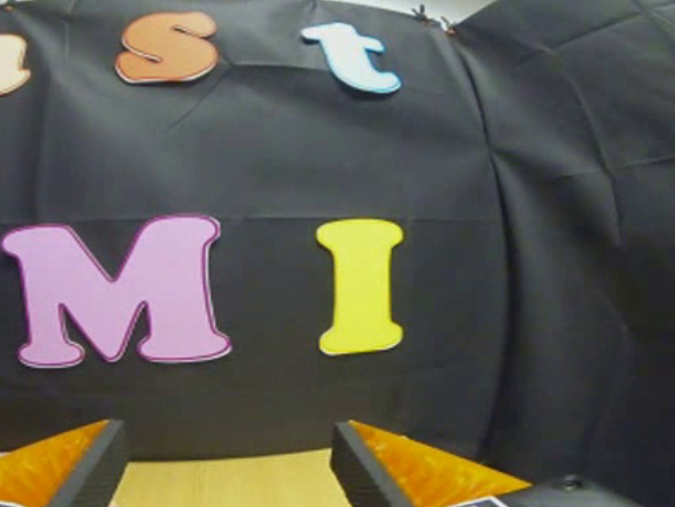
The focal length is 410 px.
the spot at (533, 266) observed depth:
82.0cm
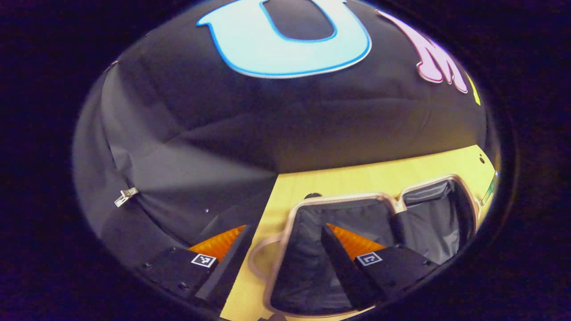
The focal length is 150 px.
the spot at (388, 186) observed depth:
33.3cm
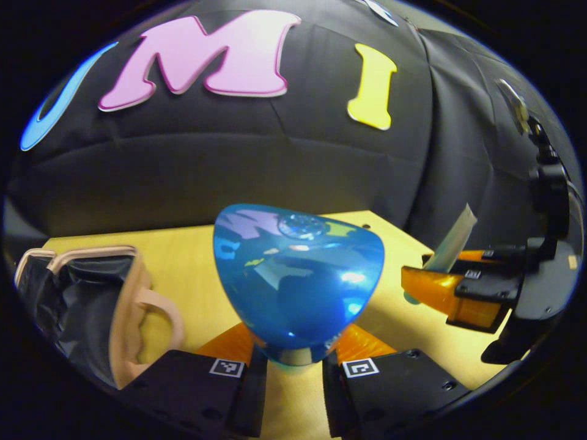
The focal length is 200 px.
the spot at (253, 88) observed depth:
25.2cm
